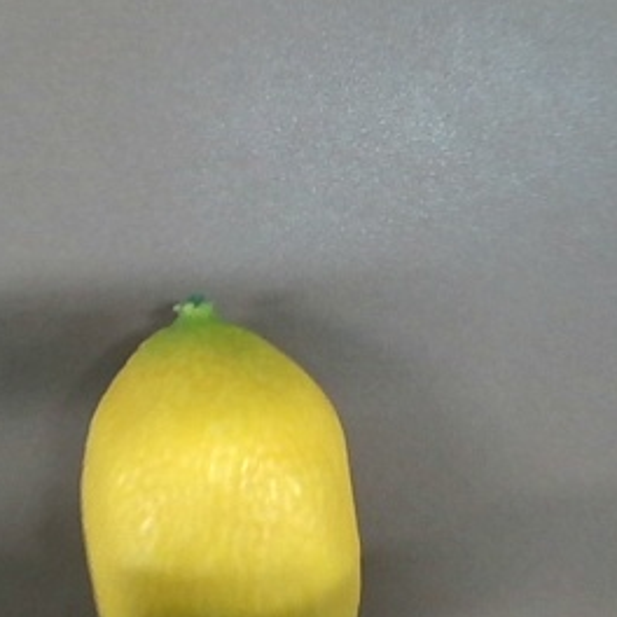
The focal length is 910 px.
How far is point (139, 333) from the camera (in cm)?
22.2
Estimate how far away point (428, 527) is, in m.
0.23
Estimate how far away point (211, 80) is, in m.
0.21
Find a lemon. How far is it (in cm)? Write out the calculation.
Position in the image: (218, 517)
Endpoints: (85, 526), (351, 490)
Size in the image = √((351 − 85)² + (526 − 490)²) = 268 px
Real size ≈ 5.4 cm
Distance = focal length × real size ÷ size in the image = 910 × 5.4 ÷ 268 = 18.3 cm
